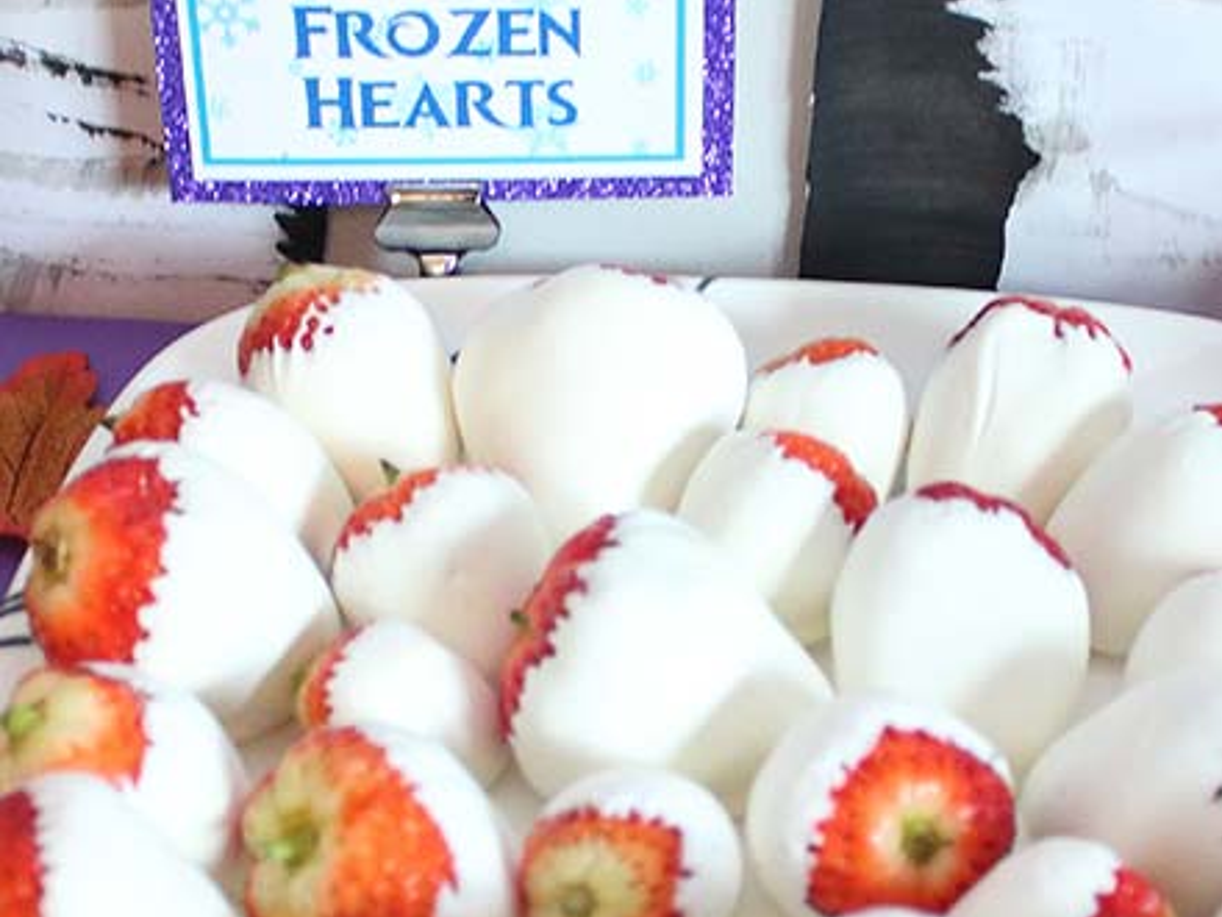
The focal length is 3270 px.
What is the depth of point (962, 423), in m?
0.500
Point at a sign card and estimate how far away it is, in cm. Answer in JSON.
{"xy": [448, 62], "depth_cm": 54.8}
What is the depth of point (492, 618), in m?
0.464
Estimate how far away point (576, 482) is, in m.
0.492
